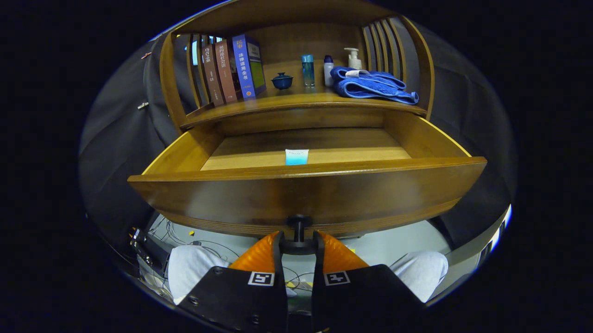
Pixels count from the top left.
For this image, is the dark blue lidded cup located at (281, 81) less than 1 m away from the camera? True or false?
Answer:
True.
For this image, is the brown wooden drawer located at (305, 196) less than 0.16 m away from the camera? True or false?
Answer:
True.
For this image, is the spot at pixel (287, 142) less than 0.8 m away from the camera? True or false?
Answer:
True.
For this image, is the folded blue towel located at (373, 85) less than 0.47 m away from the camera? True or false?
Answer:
True.
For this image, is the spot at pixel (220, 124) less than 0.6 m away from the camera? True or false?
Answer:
True.
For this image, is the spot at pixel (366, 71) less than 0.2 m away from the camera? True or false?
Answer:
False.
